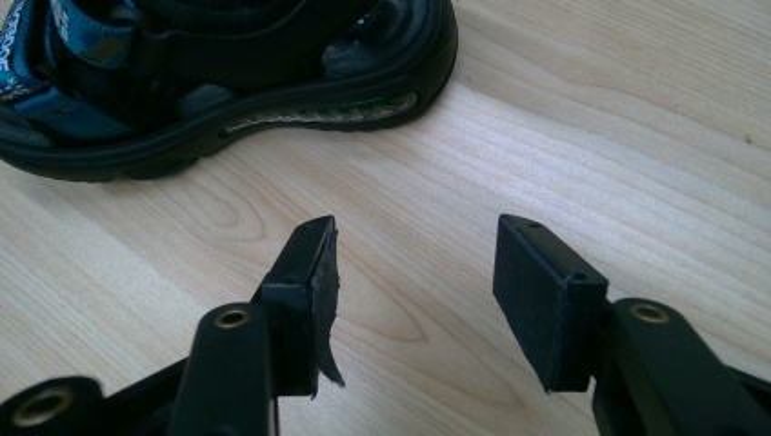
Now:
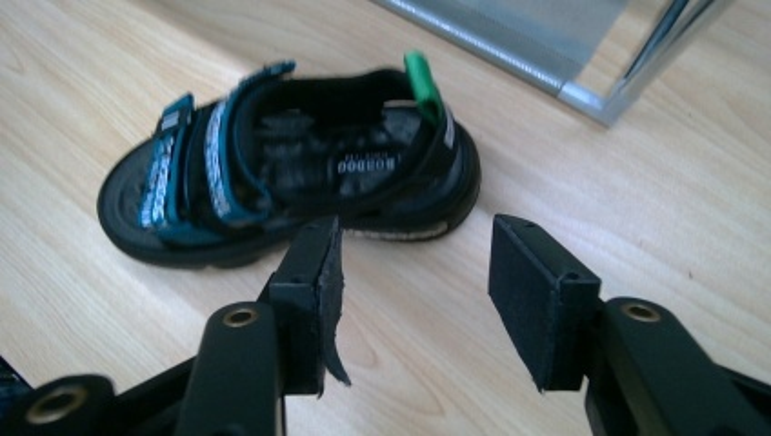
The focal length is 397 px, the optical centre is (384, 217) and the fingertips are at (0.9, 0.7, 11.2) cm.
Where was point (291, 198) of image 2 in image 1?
[180, 31]
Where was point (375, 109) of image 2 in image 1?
out of view
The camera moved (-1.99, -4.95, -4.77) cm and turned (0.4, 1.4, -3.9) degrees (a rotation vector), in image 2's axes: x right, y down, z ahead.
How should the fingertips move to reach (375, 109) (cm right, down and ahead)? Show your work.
In image 1: out of view, so can't triangulate
Depth by eye ≈ 19.5 cm
Right of the camera = (x - centre x) · depth / focal length = (375 - 384) · 19.5 / 397 = -0.4 cm
Down from the camera = (y - centre y) · depth / focal length = (109 - 217) · 19.5 / 397 = -5.3 cm
From the fingertips = (right, down, depth) - fingertips = (-0.4, -5.3, 19.5) - (0.9, 0.7, 11.2) = (-1.3, -6.0, 8.3) cm
Is that point where the fingertips would close? no
